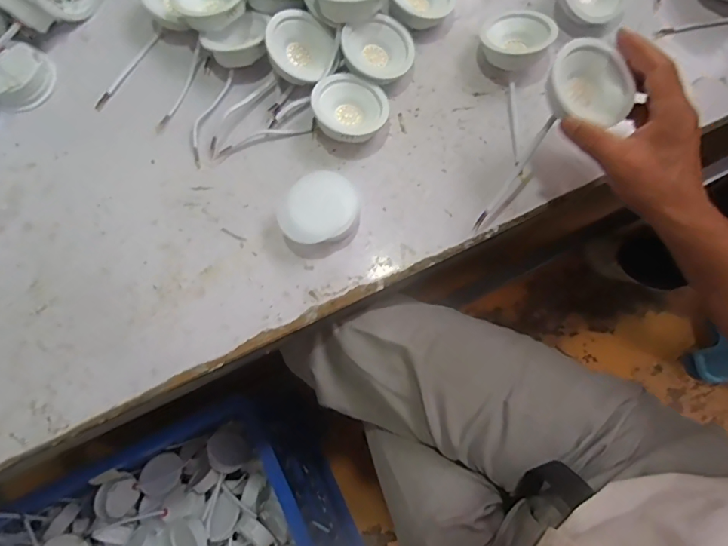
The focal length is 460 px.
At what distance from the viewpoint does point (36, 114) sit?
1.586 feet

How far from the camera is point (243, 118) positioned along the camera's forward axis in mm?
464

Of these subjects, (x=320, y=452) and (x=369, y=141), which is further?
(x=320, y=452)

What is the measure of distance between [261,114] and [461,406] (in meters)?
0.343

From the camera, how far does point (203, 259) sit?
0.440 meters

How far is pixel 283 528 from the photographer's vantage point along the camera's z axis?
29.22 inches

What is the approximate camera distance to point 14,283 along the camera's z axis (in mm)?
446

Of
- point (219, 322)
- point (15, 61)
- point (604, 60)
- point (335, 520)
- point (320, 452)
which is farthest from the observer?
point (320, 452)

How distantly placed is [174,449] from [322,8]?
760 mm

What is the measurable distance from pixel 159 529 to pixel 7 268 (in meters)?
0.550

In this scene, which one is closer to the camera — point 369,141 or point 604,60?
point 604,60

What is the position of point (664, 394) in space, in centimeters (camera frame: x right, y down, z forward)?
(71.5, 28.7, 106.9)

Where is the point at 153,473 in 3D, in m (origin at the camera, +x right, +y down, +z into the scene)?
(-0.365, 0.349, 0.820)

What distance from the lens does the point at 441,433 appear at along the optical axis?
0.430m

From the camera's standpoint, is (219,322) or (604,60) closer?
(604,60)

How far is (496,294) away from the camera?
110.2cm

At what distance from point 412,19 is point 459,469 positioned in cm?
44.6

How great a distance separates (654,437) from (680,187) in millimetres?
217

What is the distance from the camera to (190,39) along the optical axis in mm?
499

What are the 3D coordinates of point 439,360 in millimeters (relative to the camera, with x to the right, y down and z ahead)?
(71, 82, 427)

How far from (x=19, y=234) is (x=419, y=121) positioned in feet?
1.323

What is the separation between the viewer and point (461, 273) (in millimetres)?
1073

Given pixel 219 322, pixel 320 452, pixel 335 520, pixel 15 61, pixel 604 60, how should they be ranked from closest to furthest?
pixel 604 60 < pixel 219 322 < pixel 15 61 < pixel 335 520 < pixel 320 452
